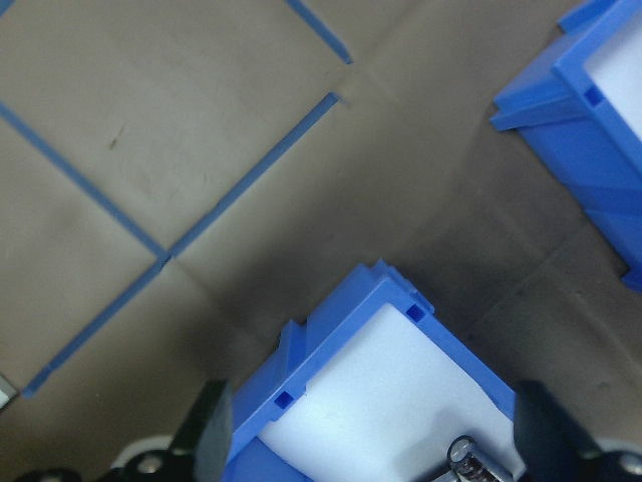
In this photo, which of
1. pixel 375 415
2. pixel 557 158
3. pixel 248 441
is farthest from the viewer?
pixel 375 415

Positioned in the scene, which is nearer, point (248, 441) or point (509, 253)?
point (248, 441)

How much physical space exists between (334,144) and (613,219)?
0.235 m

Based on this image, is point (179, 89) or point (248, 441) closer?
point (248, 441)

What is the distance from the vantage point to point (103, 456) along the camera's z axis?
43.6 cm

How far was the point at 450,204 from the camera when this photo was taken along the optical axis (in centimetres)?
41.0

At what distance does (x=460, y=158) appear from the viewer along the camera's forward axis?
15.92 inches

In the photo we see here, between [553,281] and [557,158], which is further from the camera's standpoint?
[553,281]

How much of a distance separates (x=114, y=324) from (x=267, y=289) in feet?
0.463

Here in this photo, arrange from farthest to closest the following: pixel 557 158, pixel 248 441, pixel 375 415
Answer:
1. pixel 375 415
2. pixel 557 158
3. pixel 248 441

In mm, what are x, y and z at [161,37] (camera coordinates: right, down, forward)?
(-136, -169, 385)

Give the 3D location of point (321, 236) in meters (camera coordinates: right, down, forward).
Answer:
(-0.003, -0.004, 0.411)

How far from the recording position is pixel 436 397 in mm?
415

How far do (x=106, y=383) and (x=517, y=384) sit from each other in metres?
0.380

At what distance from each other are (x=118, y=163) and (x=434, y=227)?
28.0cm

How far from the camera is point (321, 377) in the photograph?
0.403 m

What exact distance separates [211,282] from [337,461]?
19.5 centimetres

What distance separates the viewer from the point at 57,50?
385 millimetres

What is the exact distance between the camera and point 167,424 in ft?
1.419

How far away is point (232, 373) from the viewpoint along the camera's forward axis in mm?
426

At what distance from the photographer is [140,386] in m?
0.427

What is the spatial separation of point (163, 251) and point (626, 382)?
44.5 centimetres

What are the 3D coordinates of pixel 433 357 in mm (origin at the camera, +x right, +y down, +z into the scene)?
(95, 102, 407)
